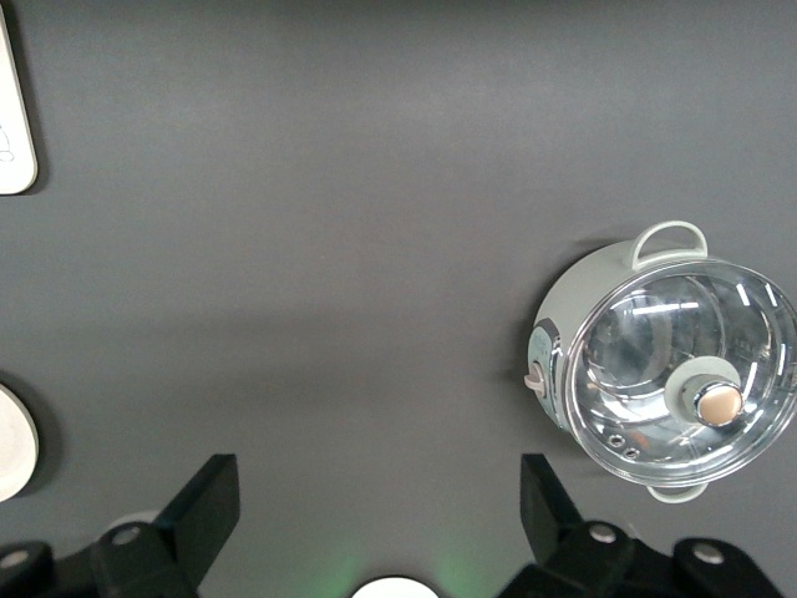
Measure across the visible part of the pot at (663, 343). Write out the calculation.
Real size ≈ 27.0 cm
Edges: (573, 265), (764, 449)
Apparent size = √((764 − 573)² + (449 − 265)²) = 265 px
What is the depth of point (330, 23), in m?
0.510
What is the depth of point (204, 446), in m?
0.639
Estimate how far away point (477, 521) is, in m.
0.670
